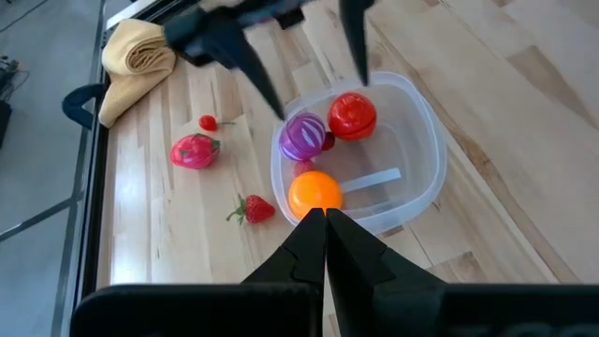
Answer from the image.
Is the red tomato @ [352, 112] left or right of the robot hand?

Right.

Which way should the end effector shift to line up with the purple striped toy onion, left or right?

Left.

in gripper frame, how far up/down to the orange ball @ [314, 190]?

58 millimetres down.

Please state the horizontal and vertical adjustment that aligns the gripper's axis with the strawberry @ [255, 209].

64 millimetres left and 102 millimetres down.

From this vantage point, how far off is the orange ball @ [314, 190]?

282 millimetres.

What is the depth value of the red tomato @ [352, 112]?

306 millimetres.

